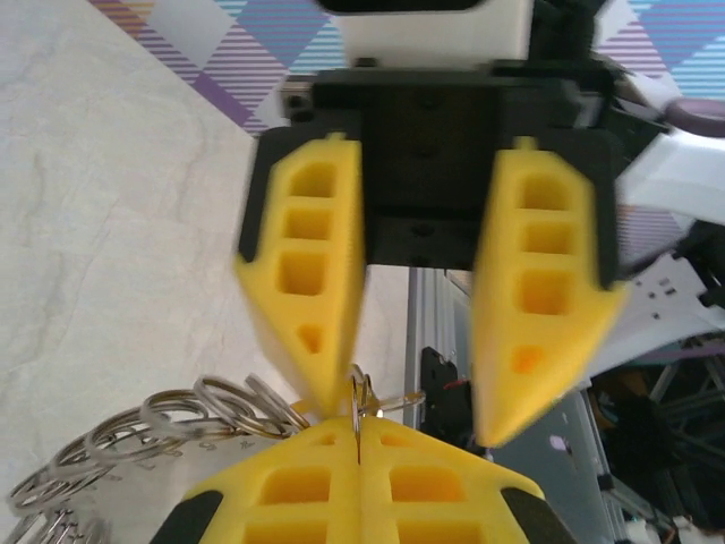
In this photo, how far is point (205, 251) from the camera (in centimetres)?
45.1

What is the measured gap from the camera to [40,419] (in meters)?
0.286

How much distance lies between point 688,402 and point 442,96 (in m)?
3.340

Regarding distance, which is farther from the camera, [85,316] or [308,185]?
[85,316]

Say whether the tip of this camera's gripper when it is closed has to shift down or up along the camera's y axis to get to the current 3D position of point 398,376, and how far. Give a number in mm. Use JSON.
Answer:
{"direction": "down", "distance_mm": 97}

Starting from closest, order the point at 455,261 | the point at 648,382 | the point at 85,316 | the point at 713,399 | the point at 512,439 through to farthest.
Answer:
1. the point at 455,261
2. the point at 85,316
3. the point at 512,439
4. the point at 713,399
5. the point at 648,382

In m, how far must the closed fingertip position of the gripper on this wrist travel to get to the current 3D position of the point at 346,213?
0.050

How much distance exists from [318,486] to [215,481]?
16mm

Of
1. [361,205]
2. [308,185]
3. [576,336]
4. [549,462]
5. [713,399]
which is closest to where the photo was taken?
[576,336]

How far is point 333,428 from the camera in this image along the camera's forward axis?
8.4 centimetres

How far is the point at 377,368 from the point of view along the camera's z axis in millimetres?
551

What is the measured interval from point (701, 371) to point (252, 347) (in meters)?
3.287

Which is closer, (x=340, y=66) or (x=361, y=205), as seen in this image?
(x=361, y=205)

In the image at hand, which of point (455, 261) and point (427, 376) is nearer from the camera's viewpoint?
point (455, 261)

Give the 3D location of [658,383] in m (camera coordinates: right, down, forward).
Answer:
(1.963, 0.715, 2.855)

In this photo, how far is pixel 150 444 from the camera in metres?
0.131

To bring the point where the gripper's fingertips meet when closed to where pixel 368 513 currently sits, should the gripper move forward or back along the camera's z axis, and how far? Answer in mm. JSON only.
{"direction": "back", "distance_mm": 34}

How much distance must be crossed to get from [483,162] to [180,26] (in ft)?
2.001

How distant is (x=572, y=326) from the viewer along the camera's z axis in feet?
0.287

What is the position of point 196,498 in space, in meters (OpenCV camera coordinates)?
(-0.023, 0.032, 0.062)

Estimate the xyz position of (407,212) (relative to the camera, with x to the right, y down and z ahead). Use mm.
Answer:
(17, -20, 147)

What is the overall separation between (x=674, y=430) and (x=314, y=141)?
3291mm

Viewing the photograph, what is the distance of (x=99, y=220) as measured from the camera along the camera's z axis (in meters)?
0.386

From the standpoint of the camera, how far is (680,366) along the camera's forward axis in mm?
2842

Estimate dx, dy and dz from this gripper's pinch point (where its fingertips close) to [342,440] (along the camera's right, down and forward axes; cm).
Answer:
(-0.3, -0.5, -1.4)

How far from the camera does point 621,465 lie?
252.2 centimetres

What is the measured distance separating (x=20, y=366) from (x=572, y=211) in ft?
1.128
